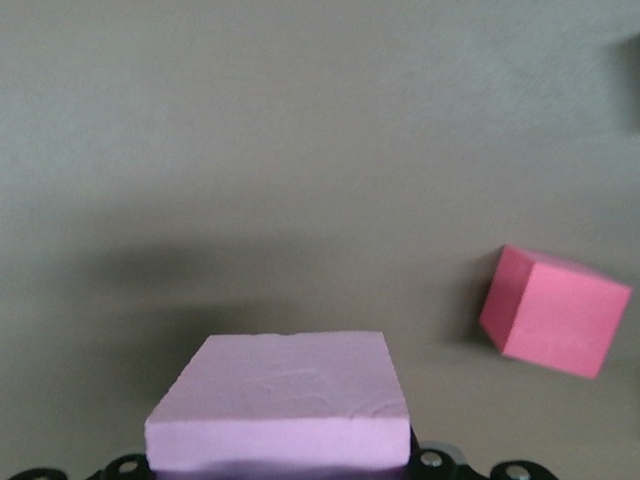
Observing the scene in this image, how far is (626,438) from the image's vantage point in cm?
33.9

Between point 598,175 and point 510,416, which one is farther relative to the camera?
point 510,416

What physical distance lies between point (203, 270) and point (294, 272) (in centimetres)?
6.9

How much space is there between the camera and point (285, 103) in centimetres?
31.9

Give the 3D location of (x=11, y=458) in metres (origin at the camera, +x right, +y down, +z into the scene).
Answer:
(-0.266, 0.188, 0.390)

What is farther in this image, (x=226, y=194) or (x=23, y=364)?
(x=23, y=364)

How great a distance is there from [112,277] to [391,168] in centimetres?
22.7

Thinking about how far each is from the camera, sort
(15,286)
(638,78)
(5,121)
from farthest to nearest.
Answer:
(15,286) > (5,121) > (638,78)

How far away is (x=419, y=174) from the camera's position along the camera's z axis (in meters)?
0.320

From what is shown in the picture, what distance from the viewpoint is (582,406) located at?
1.108 feet

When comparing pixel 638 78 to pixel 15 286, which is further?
pixel 15 286

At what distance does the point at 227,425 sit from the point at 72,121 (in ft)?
1.013

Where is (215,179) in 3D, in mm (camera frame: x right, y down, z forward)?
(-76, -44, 332)

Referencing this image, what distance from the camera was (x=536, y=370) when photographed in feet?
1.104

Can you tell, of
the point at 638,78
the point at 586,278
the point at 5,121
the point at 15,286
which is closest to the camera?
the point at 586,278

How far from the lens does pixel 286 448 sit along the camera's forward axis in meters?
0.104

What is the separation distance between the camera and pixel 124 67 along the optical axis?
324 millimetres

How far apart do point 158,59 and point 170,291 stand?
16.8 centimetres

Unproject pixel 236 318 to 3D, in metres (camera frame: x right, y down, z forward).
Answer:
(-0.064, 0.060, 0.349)

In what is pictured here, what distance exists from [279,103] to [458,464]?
26.2 centimetres

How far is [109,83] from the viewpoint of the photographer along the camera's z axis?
32.7cm

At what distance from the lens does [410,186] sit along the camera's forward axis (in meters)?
0.322

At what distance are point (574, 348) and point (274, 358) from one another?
0.214m
